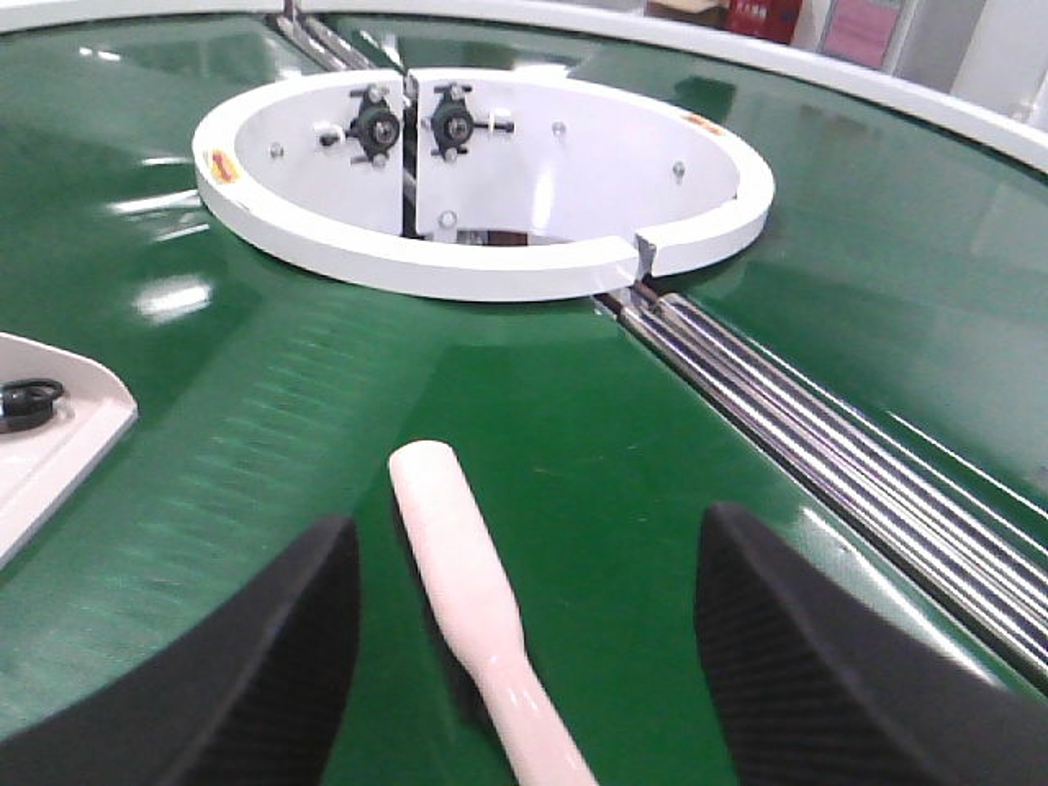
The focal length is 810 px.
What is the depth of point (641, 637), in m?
0.435
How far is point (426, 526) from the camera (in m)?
0.412
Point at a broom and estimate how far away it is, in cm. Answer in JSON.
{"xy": [467, 573], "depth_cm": 38.5}
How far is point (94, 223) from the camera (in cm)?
74.6
